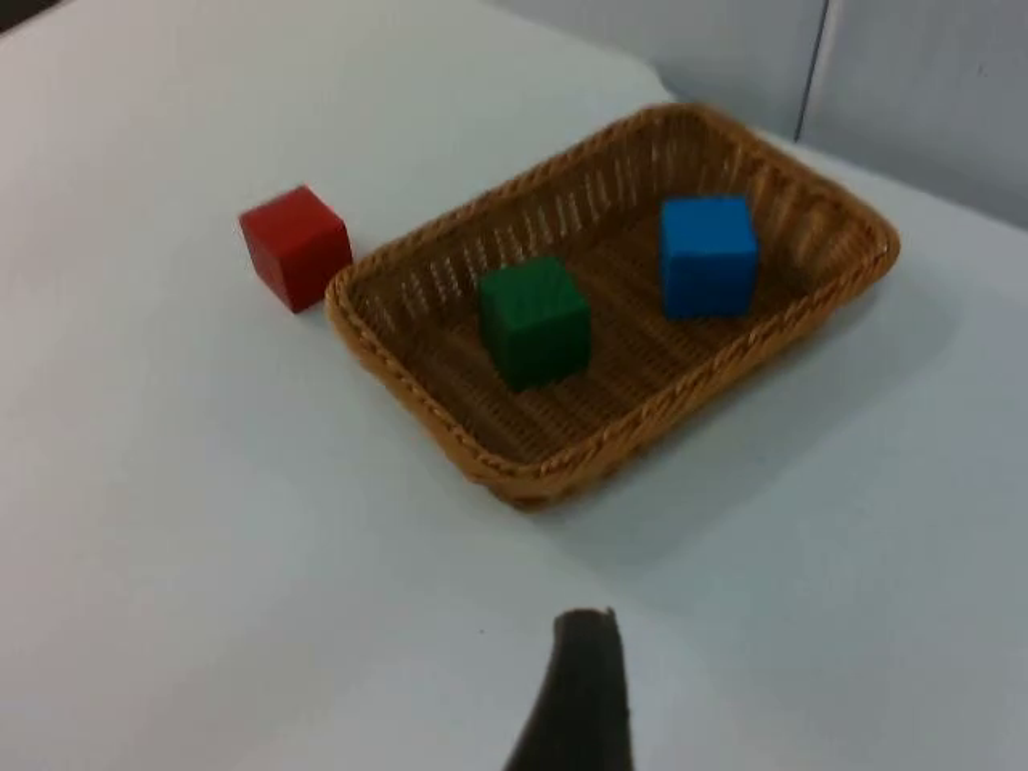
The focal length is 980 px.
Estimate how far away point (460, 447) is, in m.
0.467
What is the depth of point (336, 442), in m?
0.557
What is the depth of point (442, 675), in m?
0.466
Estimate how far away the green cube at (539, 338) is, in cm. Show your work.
True size ≈ 6.8 cm
Edges: (519, 265), (552, 381)
Size in pixels = √((552 - 519)² + (381 - 265)²) = 121 px
Depth = focal length × true size / size in pixels = 980 × 6.8 / 121 = 55.1 cm
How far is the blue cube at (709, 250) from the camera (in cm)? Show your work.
True size ≈ 6.9 cm
Edges: (709, 198), (709, 315)
Size in pixels = 315 - 198 = 117 px
Depth = focal length × true size / size in pixels = 980 × 6.9 / 117 = 57.8 cm
